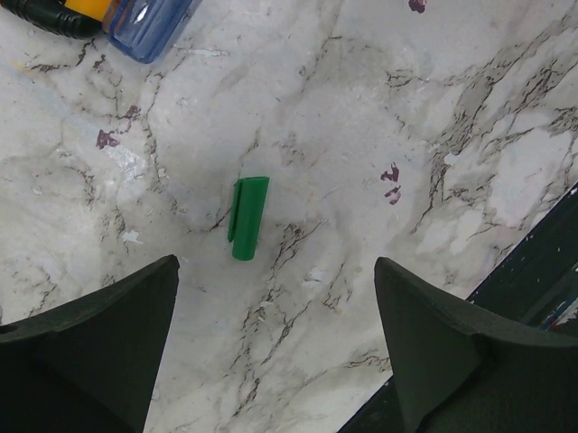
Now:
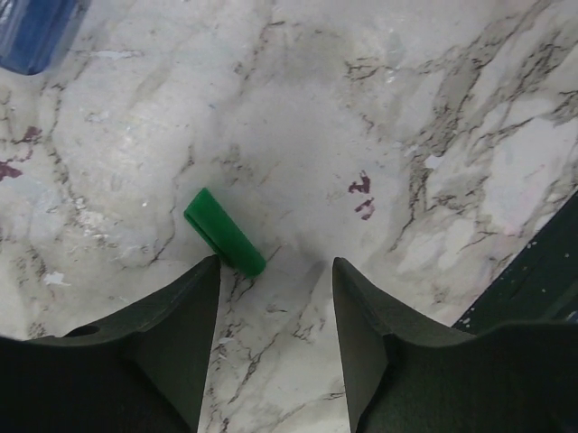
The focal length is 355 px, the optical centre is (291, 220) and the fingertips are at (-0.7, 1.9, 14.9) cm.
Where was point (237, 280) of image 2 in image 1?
[282, 249]
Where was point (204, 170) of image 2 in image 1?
[266, 151]
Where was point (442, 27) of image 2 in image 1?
[464, 49]
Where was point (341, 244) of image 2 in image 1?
[371, 225]
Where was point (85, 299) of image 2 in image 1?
[152, 256]
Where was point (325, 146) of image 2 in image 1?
[365, 139]
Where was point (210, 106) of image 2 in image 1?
[277, 100]
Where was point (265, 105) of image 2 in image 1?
[320, 101]
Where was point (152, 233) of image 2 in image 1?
[216, 202]
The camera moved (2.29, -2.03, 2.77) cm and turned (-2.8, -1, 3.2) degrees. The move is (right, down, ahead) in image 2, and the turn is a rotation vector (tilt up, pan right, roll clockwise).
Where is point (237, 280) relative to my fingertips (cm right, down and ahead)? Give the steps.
Same point in image 1: (282, 249)
Lens distortion: small
Corrected for the turn = (282, 249) rotated by (2.8, 1, -3.2) degrees = (289, 232)
Shift in x = 289 − 237 = 52 px
Pixels from centre = 289 − 291 = -2 px
Depth = (focal length × move right − pixels from centre × move ahead) ÷ shift = (355 × 2.29 − (-2) × 2.77) ÷ 52 = (812.95 − (-5.54)) ÷ 52 = 818.49 ÷ 52 = 15.7 cm
Right of the camera = (x − centre x) × depth ÷ focal length = (237 − 291) × 15.7 ÷ 355 = -2.4 cm
Down from the camera = (y − centre y) × depth ÷ focal length = (280 − 220) × 15.7 ÷ 355 = 2.7 cm
From the fingertips = (right, down, depth) − fingertips = (-2.4, 2.7, 15.7) − (-0.7, 1.9, 14.9) = (-1.7, 0.8, 0.8) cm
Between the fingers? maybe
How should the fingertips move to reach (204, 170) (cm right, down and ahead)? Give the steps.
Same point in image 1: (266, 151)
Lens distortion: small
Corrected for the turn = (266, 151) rotated by (2.8, 1, -3.2) degrees = (268, 134)
Shift in x = 268 − 204 = 64 px
Pixels from centre = 268 − 291 = -23 px
Depth = (focal length × move right − pixels from centre × move ahead) ÷ shift = (355 × 2.29 − (-23) × 2.77) ÷ 64 = (812.95 − (-63.71)) ÷ 64 = 876.66 ÷ 64 = 13.7 cm
Right of the camera = (x − centre x) × depth ÷ focal length = (204 − 291) × 13.7 ÷ 355 = -3.4 cm
Down from the camera = (y − centre y) × depth ÷ focal length = (170 − 220) × 13.7 ÷ 355 = -1.9 cm
From the fingertips = (right, down, depth) − fingertips = (-3.4, -1.9, 13.7) − (-0.7, 1.9, 14.9) = (-2.7, -3.8, -1.2) cm
Between the fingers? no
